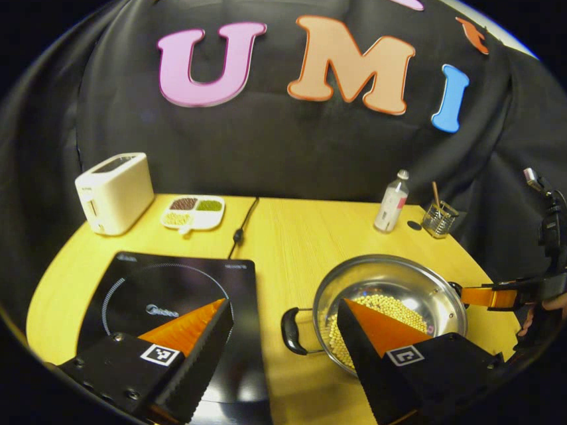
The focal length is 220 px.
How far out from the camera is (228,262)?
327mm

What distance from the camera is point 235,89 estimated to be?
43.7cm

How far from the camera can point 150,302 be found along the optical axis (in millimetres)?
226

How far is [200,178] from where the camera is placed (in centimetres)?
59.0

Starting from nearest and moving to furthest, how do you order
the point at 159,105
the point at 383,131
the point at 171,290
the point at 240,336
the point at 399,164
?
the point at 240,336 → the point at 171,290 → the point at 159,105 → the point at 383,131 → the point at 399,164

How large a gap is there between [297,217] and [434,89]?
622 millimetres

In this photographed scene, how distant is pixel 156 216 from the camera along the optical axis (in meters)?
0.482

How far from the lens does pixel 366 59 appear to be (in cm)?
37.4

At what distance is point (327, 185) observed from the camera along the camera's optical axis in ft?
2.119

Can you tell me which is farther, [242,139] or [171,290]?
[242,139]

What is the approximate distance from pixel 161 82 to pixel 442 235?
0.967 m

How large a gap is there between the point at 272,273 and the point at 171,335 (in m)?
0.302

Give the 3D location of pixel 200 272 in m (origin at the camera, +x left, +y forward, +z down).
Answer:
(0.128, 0.298, 0.106)

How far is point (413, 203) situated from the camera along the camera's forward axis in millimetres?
691

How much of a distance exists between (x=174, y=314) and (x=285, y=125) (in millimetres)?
520

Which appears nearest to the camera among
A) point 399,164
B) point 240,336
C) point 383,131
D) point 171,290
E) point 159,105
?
point 240,336

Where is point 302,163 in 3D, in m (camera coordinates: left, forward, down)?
(-0.055, 0.589, -0.159)

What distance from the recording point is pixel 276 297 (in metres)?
0.330

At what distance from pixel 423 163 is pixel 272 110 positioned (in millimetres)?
518

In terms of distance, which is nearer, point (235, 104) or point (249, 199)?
point (235, 104)

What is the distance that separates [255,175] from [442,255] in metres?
0.611

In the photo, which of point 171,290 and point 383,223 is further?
point 383,223

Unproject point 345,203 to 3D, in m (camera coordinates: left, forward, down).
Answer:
(-0.204, 0.672, -0.034)
